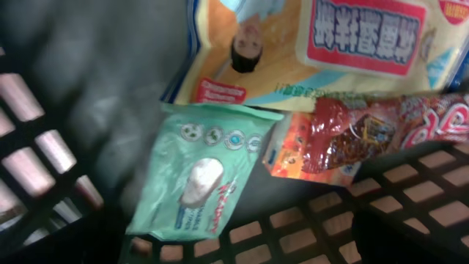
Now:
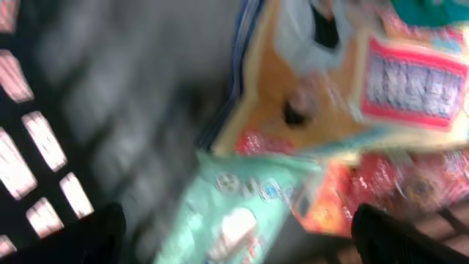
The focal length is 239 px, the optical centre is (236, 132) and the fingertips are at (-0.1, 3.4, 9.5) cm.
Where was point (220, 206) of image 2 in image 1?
[186, 153]
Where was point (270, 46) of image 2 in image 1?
out of view
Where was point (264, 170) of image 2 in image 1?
[226, 120]
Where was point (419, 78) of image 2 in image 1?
[371, 22]
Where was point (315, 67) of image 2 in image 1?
[257, 10]
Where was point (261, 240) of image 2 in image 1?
[231, 187]
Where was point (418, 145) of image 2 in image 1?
[373, 90]
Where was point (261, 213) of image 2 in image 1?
[227, 161]
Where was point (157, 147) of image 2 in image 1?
[130, 107]
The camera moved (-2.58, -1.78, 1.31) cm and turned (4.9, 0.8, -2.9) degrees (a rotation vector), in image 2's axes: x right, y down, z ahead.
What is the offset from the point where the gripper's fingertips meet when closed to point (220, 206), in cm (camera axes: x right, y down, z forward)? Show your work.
Same point in image 1: (186, 153)
Lens distortion: small
With the camera's turn undone = (186, 153) rotated by (-4.9, -0.8, 2.9) degrees = (180, 171)
Disparity in x = 180 − 220 = -40 px
Pixels from centre = 180 − 236 = -56 px
Depth = (focal length × move right − pixels from centre × move ahead) ÷ disparity = (239 × (-2.58) − (-56) × 1.31) ÷ (-40) = (-616.62 − (-73.36)) ÷ (-40) = -543.26 ÷ (-40) = 13.6 cm
Right of the camera = (x − centre x) × depth ÷ focal length = (220 − 236) × 13.6 ÷ 239 = -0.9 cm
Down from the camera = (y − centre y) × depth ÷ focal length = (206 − 132) × 13.6 ÷ 239 = 4.2 cm
Offset = (right, down, depth) − fingertips = (-0.9, 4.2, 13.6) − (-0.1, 3.4, 9.5) = (-0.8, 0.8, 4.1) cm
Between the fingers? no
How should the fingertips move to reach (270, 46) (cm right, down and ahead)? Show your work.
Same point in image 1: out of view, so can't triangulate
Estimated depth ≈ 11.3 cm
Right of the camera = (x − centre x) × depth ÷ focal length = (270 − 236) × 11.3 ÷ 239 = 1.6 cm
Down from the camera = (y − centre y) × depth ÷ focal length = (46 − 132) × 11.3 ÷ 239 = -4.1 cm
Offset = (right, down, depth) − fingertips = (1.6, -4.1, 11.3) − (-0.1, 3.4, 9.5) = (1.7, -7.5, 1.8) cm
Between the fingers? no
